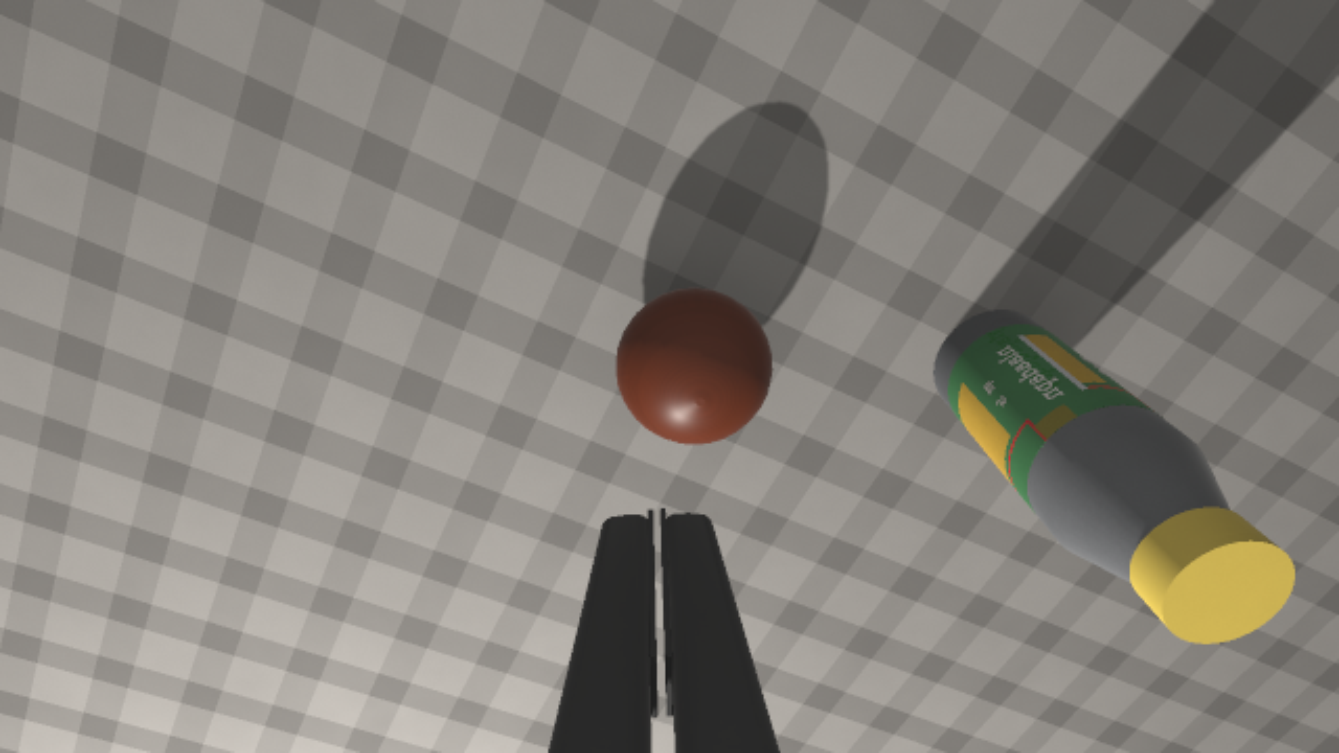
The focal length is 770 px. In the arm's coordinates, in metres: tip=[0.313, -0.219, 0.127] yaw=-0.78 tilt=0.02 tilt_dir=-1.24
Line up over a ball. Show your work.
Ball: at (693, 367)
Going straight down, the gripper lands at: (641, 234)
Offset right in the picture ≈ 0.014 m
Offset up in the picture ≈ -0.028 m
Picture right, in the arm's axes = (cos(yaw), sin(yaw)) = (cos(-0.78), sin(-0.78)) = (0.711, -0.703)
Picture up, in the arm's axes = (-sin(yaw), cos(yaw)) = (0.703, 0.711)
Move = offset right × picture right + offset up × picture up = 0.014 × (0.711, -0.703) + (-0.028) × (0.703, 0.711) = (-0.010, -0.030) m
Goal = tip + move = (0.313, -0.219) + (-0.010, -0.030) = (0.303, -0.249) m
Distance to move = √((-0.010)² + (-0.030)²) = 0.032 m
Lined up already (within 0.02 m)? 0.032 ≥ 0.02, so no
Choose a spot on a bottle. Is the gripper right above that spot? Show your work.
Bottle: at (1111, 477)
Going straight down, the gripper lands at: (641, 234)
Offset right in the picture ≈ 0.118 m
Offset up in the picture ≈ -0.041 m
Picture right, in the arm's axes = (cos(yaw), sin(yaw)) = (cos(-0.78), sin(-0.78)) = (0.711, -0.703)
Picture up, in the arm's axes = (-sin(yaw), cos(yaw)) = (0.703, 0.711)
Move = offset right × picture right + offset up × picture up = 0.118 × (0.711, -0.703) + (-0.041) × (0.703, 0.711) = (0.055, -0.112) m
Goal = tip + move = (0.313, -0.219) + (0.055, -0.112) = (0.368, -0.331) m
Distance to move = √(0.055² + (-0.112)²) = 0.125 m
Lined up (within 0.02 m)? 0.125 ≥ 0.02, so no
